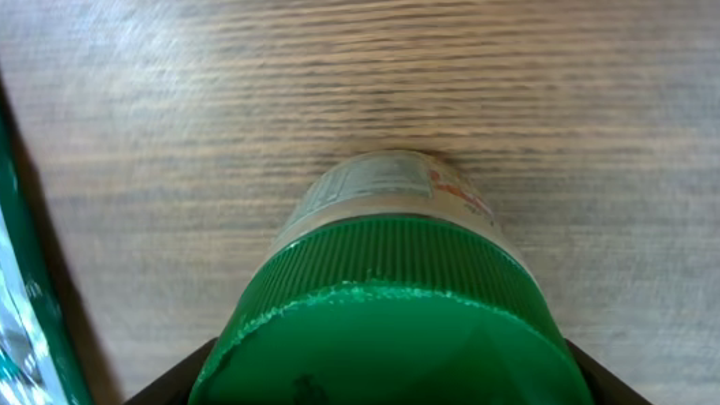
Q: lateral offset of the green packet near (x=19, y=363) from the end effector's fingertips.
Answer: Left: 13cm.
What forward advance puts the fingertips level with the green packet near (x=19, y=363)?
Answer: 4cm.
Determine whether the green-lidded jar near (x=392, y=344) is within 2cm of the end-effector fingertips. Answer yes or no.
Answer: No.
